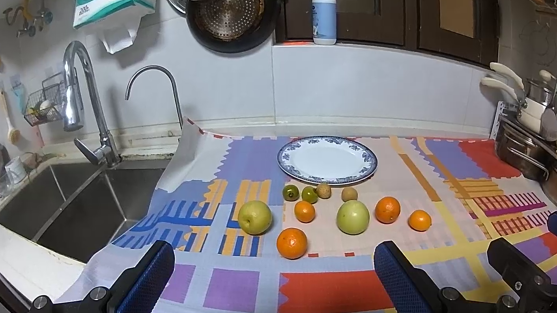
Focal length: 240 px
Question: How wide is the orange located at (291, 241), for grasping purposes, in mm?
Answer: around 39 mm

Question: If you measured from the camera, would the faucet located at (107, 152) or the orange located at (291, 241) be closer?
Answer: the orange

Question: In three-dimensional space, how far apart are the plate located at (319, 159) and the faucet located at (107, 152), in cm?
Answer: around 58.6 cm

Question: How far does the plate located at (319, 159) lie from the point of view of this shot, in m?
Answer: around 0.531 m

